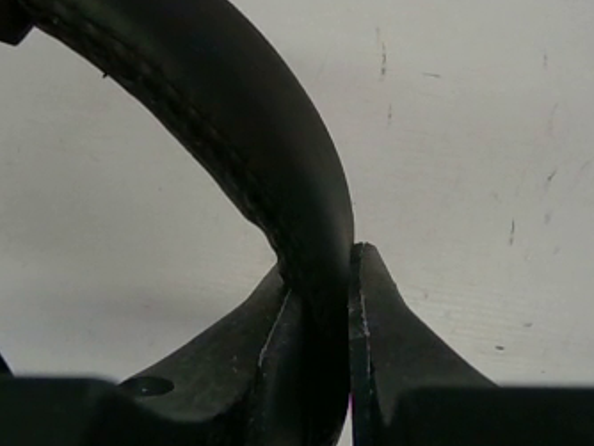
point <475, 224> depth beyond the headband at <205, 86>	322 mm
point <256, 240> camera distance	415 mm
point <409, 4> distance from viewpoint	447 mm
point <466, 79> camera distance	434 mm
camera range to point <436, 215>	415 mm
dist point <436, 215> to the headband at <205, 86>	338 mm
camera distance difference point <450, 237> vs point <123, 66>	323 mm
